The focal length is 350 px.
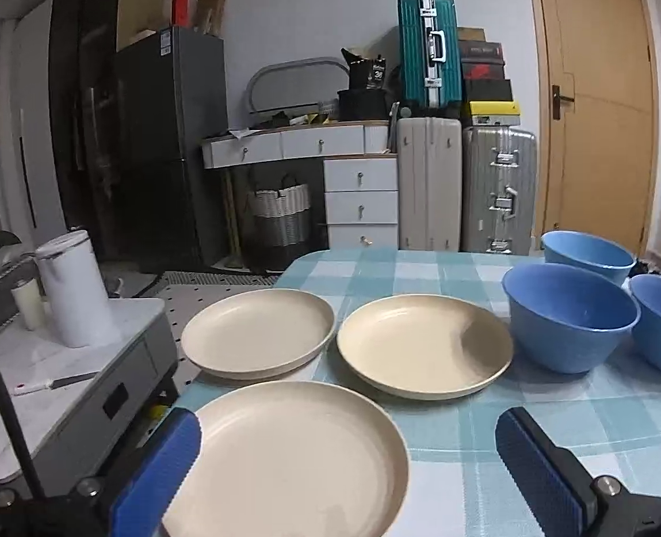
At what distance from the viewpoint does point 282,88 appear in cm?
193.7

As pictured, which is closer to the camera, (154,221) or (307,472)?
(307,472)

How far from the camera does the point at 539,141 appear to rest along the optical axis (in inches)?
69.67

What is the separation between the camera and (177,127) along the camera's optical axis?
166.4 cm

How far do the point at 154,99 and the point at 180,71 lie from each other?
0.702 ft

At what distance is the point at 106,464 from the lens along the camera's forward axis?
490mm

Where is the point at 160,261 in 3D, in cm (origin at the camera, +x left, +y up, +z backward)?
(106.6, 6.4, -204.7)

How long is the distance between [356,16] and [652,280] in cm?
207.4

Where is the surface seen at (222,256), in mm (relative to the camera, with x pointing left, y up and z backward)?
(666, 83, -2117)

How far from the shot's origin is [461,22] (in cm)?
160.6

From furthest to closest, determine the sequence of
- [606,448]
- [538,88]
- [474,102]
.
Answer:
[538,88]
[474,102]
[606,448]

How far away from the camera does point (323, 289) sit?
0.57 meters

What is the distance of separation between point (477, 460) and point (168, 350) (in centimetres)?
73.9

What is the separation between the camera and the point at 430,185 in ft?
5.12

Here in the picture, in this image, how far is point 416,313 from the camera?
46.0cm

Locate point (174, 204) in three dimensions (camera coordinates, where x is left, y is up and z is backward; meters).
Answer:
(0.883, 0.380, -1.847)

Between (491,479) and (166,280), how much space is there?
201.8 centimetres

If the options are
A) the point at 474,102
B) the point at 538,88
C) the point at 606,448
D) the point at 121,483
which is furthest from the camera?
the point at 538,88

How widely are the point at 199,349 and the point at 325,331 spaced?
158 millimetres

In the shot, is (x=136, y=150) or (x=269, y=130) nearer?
(x=269, y=130)

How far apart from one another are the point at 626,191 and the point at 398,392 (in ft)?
8.02

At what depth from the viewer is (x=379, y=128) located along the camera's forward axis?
5.136 feet

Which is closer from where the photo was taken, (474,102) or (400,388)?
(400,388)
